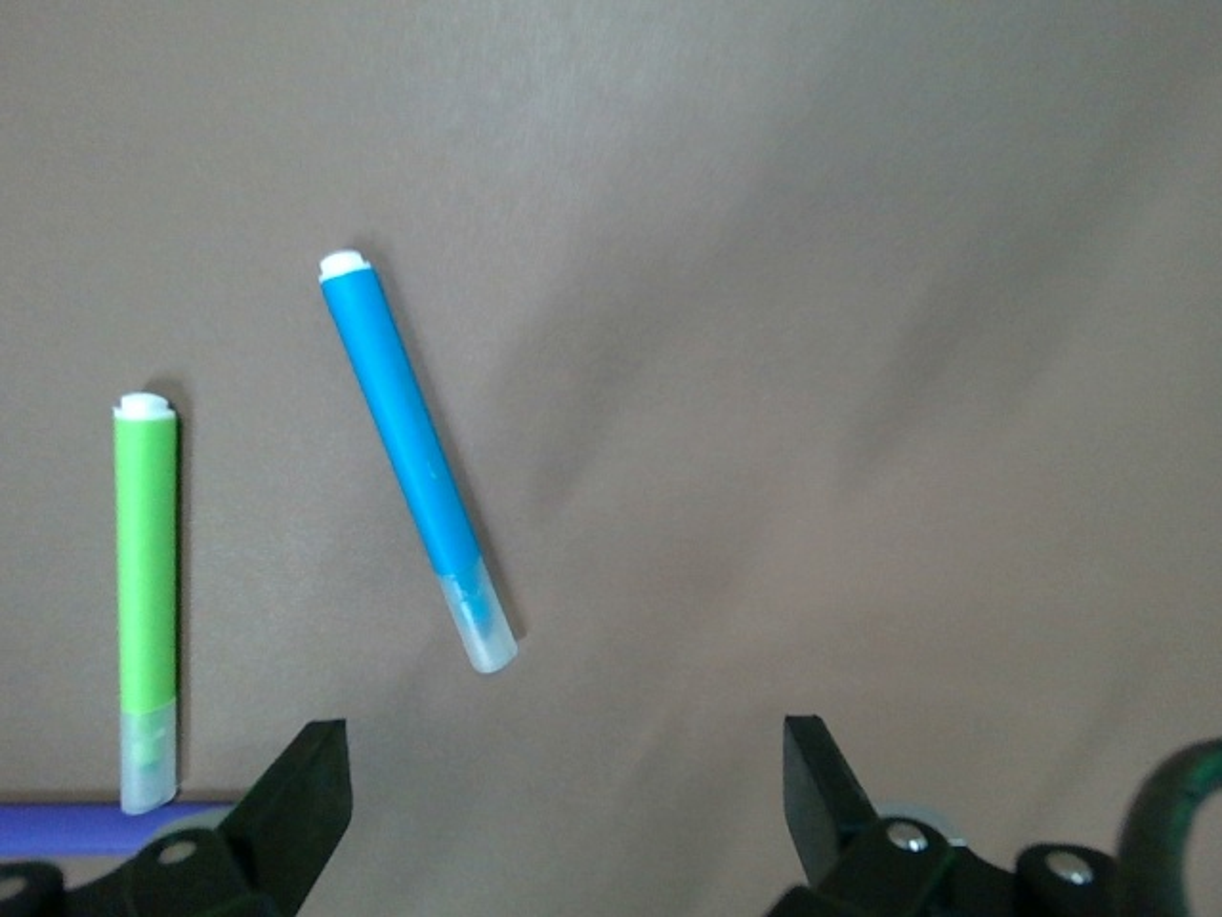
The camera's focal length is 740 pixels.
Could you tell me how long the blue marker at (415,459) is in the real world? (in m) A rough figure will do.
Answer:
~0.13 metres
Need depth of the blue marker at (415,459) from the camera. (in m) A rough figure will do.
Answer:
~0.21 metres
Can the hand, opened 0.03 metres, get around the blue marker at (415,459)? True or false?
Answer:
true
